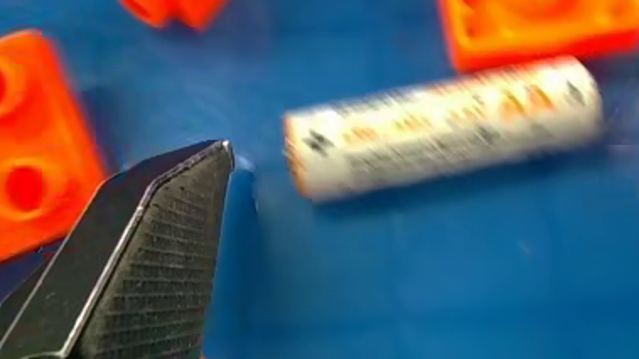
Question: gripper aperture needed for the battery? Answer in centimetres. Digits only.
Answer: 1.4

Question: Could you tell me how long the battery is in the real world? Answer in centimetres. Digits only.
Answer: 5.1

